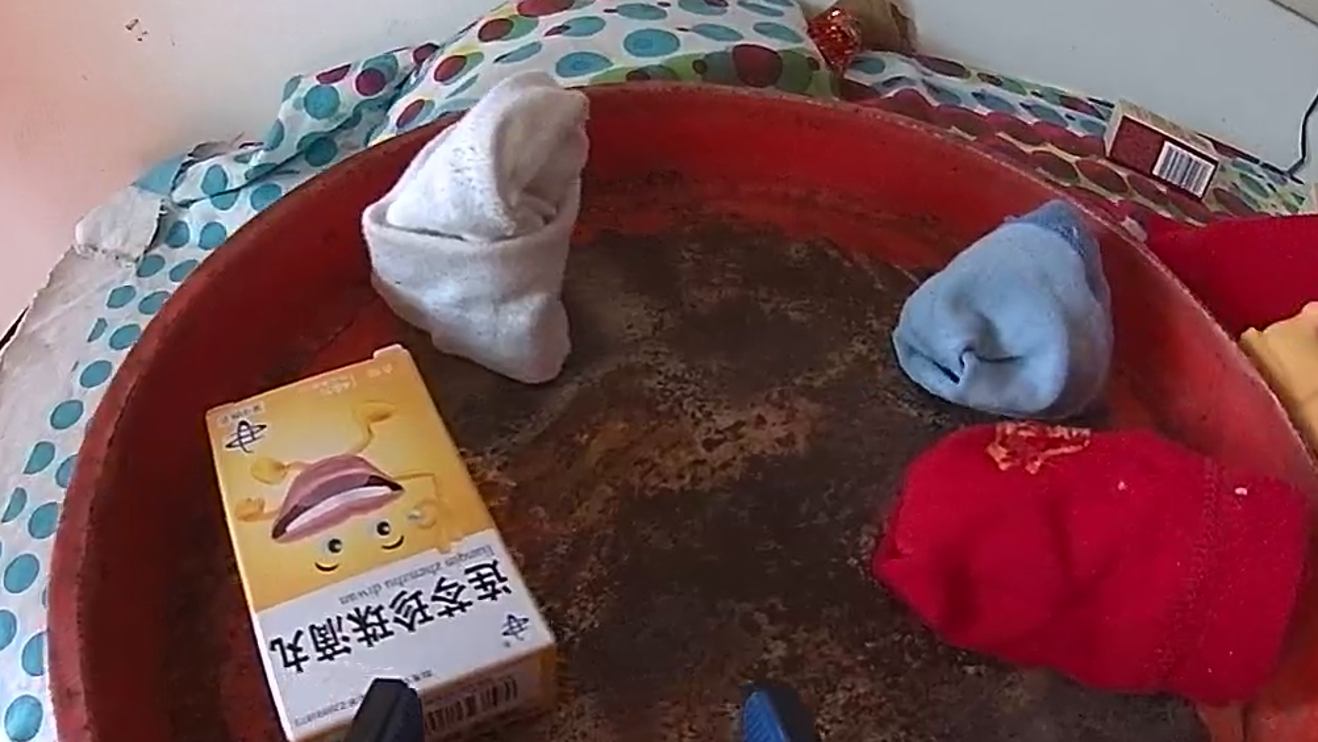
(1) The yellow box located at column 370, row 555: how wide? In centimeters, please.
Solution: 5.0 centimeters
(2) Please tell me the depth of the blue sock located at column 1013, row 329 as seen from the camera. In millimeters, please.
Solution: 185 millimeters
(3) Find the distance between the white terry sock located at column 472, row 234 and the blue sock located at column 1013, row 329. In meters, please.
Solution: 0.138 meters
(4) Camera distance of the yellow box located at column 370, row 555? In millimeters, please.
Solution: 149 millimeters
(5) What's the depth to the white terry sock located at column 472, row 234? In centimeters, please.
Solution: 17.8 centimeters
